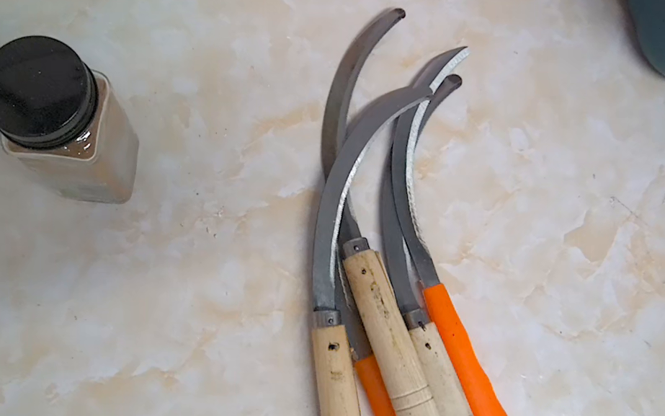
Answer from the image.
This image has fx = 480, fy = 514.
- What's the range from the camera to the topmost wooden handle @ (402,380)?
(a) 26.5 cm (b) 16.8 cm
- a
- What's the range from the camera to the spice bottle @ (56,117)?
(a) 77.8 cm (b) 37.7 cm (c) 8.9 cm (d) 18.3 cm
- d
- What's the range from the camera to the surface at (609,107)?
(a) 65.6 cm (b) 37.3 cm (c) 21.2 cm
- b
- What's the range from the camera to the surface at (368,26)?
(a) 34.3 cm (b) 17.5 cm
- a
